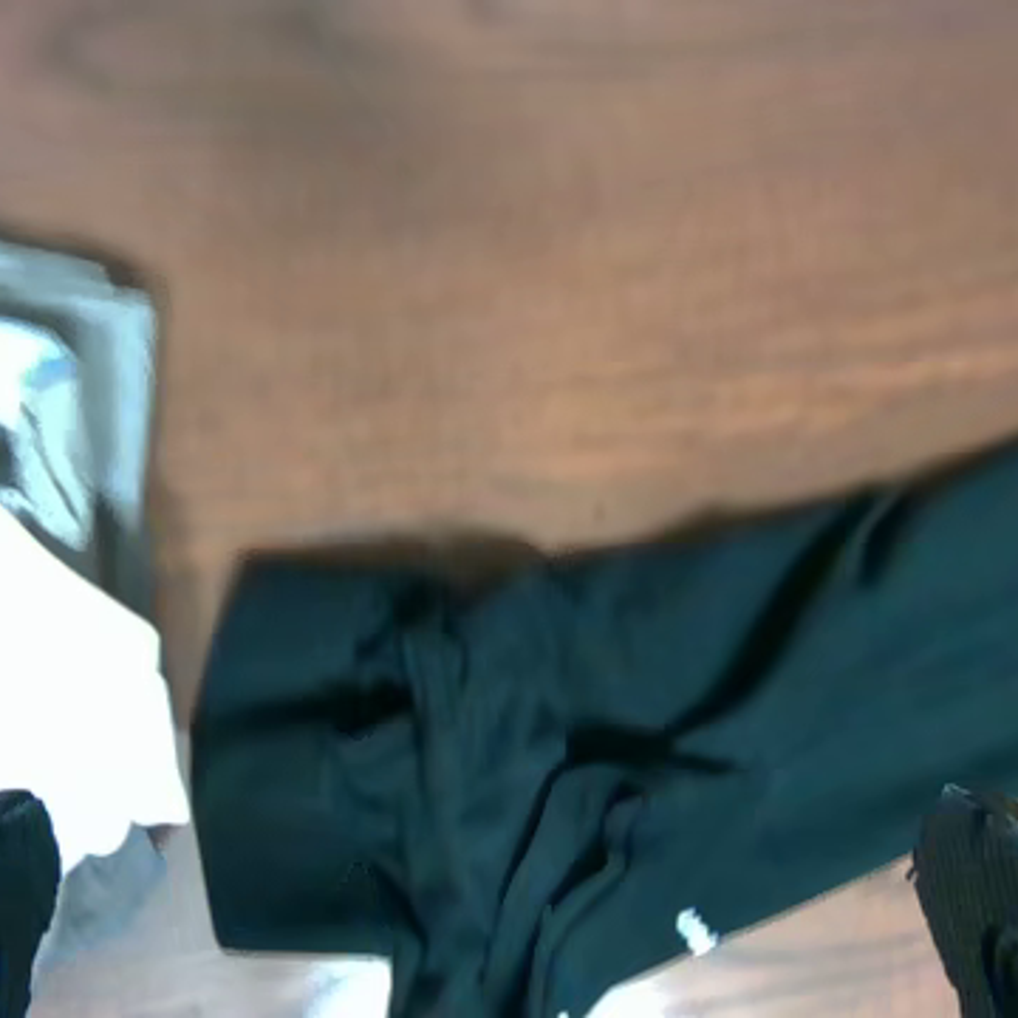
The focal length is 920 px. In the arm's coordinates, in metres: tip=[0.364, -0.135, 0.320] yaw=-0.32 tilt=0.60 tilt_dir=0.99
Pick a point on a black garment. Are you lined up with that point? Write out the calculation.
Black garment: pixel (600, 750)
Where the gripper would land if it went straight down: (358, 666)
Gap right in the picture ≈ 0.113 m
Gap up in the picture ≈ -0.038 m
Picture right, in the arm's axes = (cos(yaw), sin(yaw)) = (cos(-0.32), sin(-0.32)) = (0.949, -0.315)
Picture up, in the arm's axes = (-sin(yaw), cos(yaw)) = (0.315, 0.949)
Move = gap right × picture right + gap up × picture up = 0.113 × (0.949, -0.315) + (-0.038) × (0.315, 0.949) = (0.095, -0.072) m
Goal = tip + move = (0.364, -0.135) + (0.095, -0.072) = (0.459, -0.207) m
Length of the move = √(0.095² + (-0.072)²) = 0.119 m
Lined up (within 0.02 m)? 0.119 ≥ 0.02, so no
